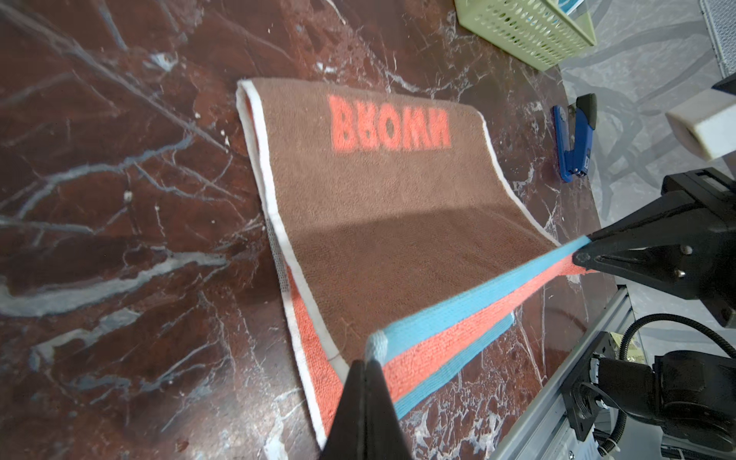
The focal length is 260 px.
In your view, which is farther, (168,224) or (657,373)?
(657,373)

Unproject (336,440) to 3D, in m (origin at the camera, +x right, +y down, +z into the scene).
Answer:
(-0.007, 0.047, 0.061)

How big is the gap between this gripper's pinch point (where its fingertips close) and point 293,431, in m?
0.104

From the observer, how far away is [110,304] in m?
0.125

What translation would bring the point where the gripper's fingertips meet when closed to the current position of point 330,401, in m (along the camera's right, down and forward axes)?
(-0.023, 0.056, 0.077)

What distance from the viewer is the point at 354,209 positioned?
19.9 cm

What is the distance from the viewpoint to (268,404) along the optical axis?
155mm

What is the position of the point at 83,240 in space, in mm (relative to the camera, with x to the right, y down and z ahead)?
(-135, 5, 123)

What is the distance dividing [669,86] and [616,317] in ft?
1.424

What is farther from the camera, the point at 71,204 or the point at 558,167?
the point at 558,167

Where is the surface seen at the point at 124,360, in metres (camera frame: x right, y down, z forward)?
(-0.117, 0.059, 0.124)

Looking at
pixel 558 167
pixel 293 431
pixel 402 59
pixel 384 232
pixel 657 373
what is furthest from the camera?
pixel 558 167

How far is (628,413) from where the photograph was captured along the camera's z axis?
34.6cm

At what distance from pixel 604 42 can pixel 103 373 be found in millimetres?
894

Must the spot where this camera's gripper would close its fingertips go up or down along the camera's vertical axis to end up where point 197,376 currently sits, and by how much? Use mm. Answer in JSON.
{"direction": "down", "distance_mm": 23}

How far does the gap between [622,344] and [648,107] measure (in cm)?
44.6

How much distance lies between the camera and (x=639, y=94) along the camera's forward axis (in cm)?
53.2

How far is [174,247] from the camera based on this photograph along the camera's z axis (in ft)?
0.466

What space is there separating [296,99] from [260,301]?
133mm

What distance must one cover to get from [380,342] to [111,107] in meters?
0.177

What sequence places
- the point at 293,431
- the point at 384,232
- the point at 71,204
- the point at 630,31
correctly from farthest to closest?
1. the point at 630,31
2. the point at 384,232
3. the point at 293,431
4. the point at 71,204

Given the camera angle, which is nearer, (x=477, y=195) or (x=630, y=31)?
(x=477, y=195)

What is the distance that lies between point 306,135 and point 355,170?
1.72 inches

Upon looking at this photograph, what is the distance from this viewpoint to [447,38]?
1.097 ft

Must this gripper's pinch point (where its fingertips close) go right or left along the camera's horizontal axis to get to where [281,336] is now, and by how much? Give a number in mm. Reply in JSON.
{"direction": "left", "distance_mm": 54}

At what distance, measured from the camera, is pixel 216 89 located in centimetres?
16.7

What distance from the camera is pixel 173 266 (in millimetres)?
140
